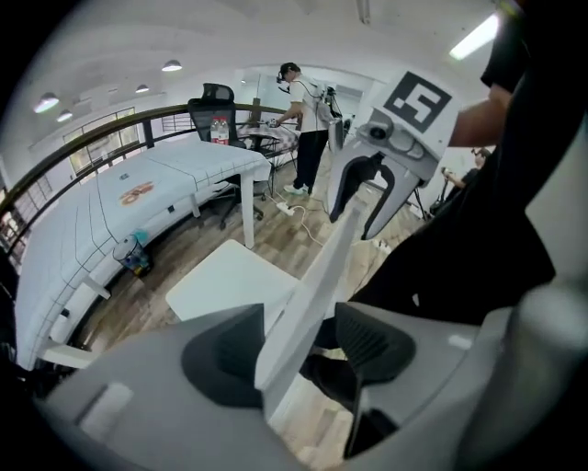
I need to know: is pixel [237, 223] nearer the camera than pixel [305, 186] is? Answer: yes
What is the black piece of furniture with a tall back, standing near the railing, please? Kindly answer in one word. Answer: Chair
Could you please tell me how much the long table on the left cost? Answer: I can't tell from the photo.
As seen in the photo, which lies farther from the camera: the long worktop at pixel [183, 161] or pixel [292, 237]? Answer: pixel [292, 237]
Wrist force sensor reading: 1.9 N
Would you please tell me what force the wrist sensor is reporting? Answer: The wrist force sensor is reporting 1.9 N.
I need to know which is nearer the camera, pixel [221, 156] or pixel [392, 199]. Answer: pixel [392, 199]
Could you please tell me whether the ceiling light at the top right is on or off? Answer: The ceiling light at the top right is on.
